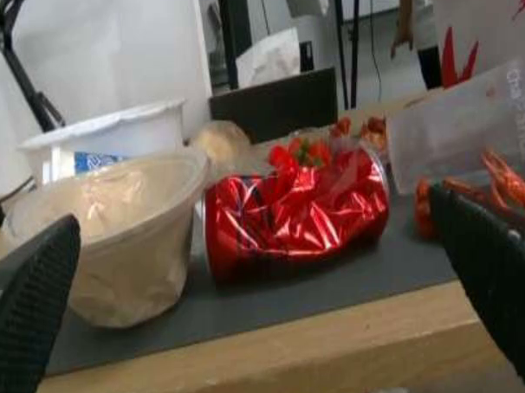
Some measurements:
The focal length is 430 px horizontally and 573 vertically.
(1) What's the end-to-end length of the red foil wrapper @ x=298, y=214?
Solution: I make the red foil wrapper @ x=298, y=214 about 13 cm.
